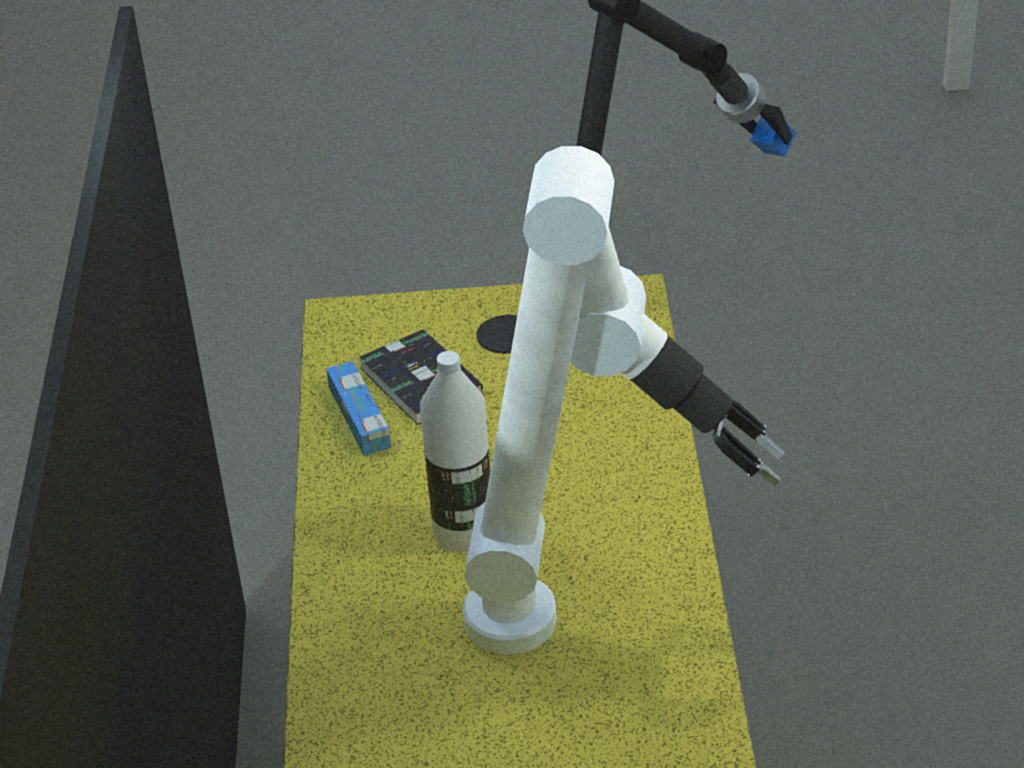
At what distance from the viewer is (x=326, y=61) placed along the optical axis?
5359 mm

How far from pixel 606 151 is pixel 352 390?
6.598ft

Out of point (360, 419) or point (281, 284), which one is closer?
point (360, 419)

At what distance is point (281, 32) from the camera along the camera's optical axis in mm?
5493

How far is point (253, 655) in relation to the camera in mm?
3698

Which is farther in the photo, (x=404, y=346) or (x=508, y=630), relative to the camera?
(x=404, y=346)

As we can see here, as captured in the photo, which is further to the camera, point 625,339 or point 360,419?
point 360,419

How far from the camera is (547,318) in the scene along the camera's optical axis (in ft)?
7.750

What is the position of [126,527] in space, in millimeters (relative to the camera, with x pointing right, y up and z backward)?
(-500, -186, -2647)

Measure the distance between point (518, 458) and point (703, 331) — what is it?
192.6cm

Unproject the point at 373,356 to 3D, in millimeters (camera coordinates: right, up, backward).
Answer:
(-215, 43, -3170)

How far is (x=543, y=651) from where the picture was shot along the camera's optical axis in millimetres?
2695

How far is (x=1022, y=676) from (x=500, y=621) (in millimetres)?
1276

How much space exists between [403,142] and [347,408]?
2.079 m

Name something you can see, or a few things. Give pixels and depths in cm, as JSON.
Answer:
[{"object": "cube", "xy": [770, 139], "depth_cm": 336.1}, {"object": "bottle", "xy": [454, 452], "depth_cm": 273.5}]

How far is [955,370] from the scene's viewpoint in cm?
423.0

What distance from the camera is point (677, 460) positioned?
2.978 meters

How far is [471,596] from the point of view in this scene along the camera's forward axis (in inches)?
107.55
